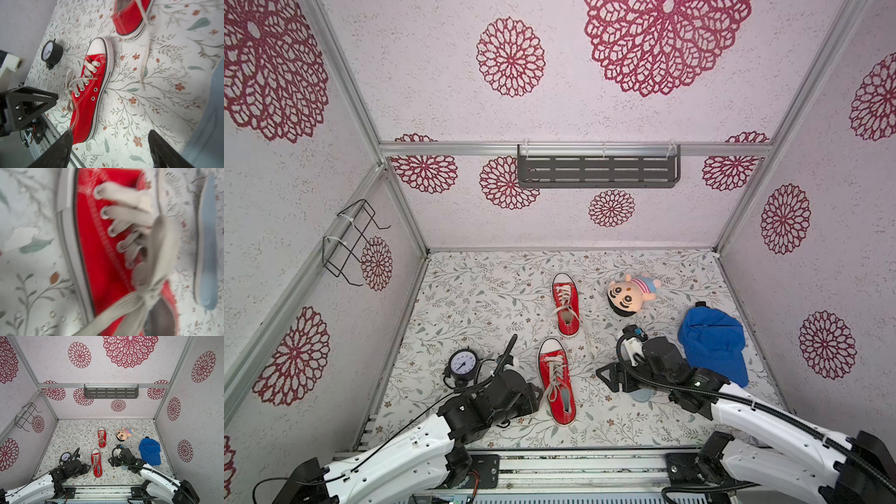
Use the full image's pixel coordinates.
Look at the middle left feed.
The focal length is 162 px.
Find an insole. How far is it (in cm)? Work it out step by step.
Pixel: (207, 241)
Opposite edges: (206, 178), (206, 309)
Apparent size = 309 - 178 = 131 px
Real size ≈ 22.4 cm
Depth = focal length * real size / apparent size = 162 * 22.4 / 131 = 27.7 cm
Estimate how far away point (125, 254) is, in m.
0.137
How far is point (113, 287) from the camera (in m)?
0.138
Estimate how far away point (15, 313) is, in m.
0.123
